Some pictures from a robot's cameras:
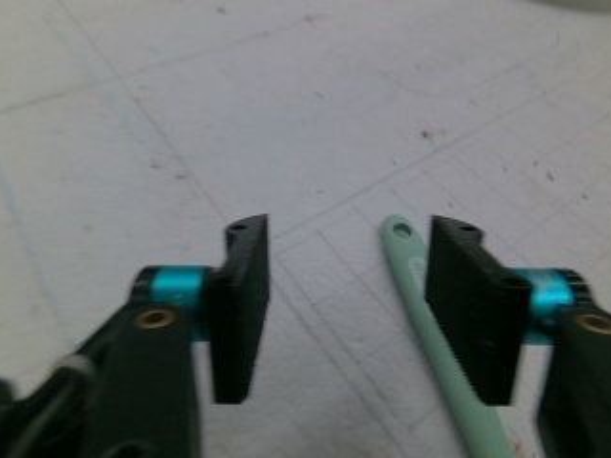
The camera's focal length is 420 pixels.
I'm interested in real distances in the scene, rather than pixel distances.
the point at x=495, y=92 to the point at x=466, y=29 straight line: 7cm
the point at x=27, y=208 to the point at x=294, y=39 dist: 17cm
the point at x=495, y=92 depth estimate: 22cm
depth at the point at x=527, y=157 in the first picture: 19cm
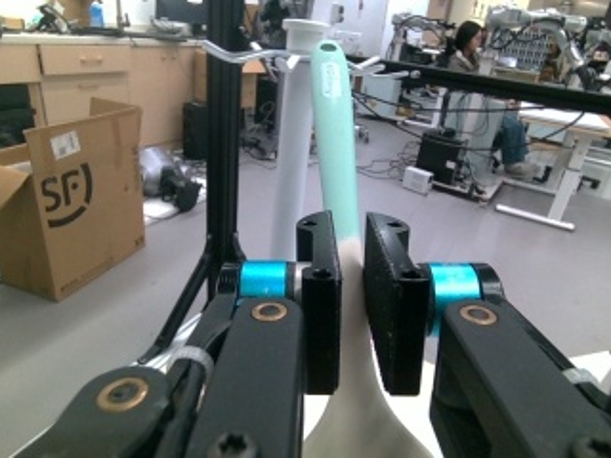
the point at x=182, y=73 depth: 313cm
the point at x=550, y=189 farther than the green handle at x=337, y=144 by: 332cm
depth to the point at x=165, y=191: 242cm
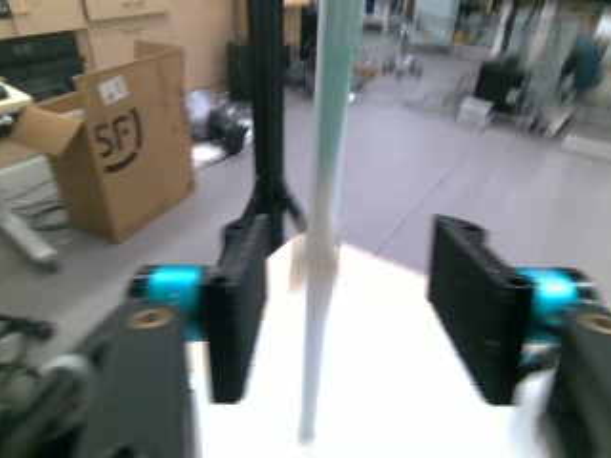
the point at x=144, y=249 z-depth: 168cm
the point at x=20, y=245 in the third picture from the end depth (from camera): 15cm
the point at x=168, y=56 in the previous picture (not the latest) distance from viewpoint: 297cm
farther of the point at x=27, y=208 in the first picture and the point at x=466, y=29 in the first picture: The point at x=466, y=29 in the first picture
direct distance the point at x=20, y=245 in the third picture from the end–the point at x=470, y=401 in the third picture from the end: 16cm
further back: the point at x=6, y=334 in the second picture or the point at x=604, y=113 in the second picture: The point at x=6, y=334 in the second picture
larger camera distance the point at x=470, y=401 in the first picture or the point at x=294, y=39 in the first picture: The point at x=294, y=39 in the first picture
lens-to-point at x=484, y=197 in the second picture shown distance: 311cm
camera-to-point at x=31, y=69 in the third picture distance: 216cm
